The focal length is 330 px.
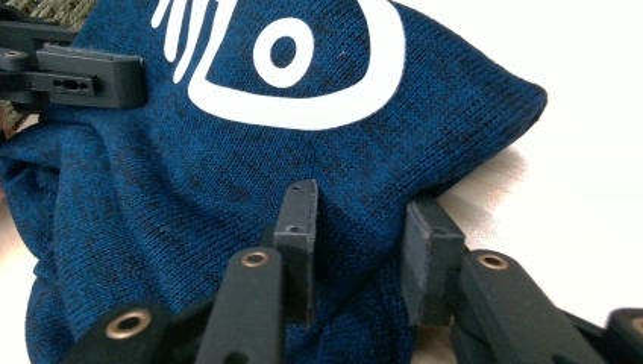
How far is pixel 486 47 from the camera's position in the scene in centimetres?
12.6

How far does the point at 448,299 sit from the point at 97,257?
0.12 metres

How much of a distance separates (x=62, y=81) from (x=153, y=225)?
0.09 m

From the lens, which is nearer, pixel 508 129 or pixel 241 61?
pixel 508 129

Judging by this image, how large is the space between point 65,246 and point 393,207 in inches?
4.93

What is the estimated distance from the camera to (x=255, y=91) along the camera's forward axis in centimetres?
12.1

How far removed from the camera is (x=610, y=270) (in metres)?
0.09

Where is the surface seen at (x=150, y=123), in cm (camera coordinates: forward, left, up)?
(16.2, 8.4, 2.9)

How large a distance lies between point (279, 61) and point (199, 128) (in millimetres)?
48

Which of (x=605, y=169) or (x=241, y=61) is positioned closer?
(x=605, y=169)

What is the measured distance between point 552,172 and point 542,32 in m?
0.06

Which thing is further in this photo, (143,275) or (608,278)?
(143,275)

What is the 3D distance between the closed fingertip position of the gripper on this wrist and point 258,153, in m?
0.04

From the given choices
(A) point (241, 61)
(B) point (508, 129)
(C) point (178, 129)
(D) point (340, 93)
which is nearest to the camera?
(B) point (508, 129)

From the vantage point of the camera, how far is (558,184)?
0.325 ft

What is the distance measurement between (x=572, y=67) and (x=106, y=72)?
180mm

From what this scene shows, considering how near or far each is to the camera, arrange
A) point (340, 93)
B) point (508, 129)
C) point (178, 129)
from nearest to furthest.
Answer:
point (508, 129)
point (340, 93)
point (178, 129)

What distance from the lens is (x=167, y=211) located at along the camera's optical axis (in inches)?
4.74

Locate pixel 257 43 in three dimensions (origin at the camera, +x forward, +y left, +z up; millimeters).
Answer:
(123, 24, 52)

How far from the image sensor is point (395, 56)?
0.09 m

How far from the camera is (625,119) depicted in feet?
0.32

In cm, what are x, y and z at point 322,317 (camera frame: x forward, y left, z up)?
(8.8, 0.0, -3.7)

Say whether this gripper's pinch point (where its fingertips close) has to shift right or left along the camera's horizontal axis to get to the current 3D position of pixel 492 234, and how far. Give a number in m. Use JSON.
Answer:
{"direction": "right", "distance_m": 0.044}

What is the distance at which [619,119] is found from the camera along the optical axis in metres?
0.10

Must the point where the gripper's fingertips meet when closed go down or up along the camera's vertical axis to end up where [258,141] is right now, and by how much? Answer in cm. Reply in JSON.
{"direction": "up", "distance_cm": 2.1}

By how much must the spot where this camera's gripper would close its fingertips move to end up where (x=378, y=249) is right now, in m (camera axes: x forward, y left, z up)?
(-0.027, -0.006, -0.011)

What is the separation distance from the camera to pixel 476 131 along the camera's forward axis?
0.259 feet
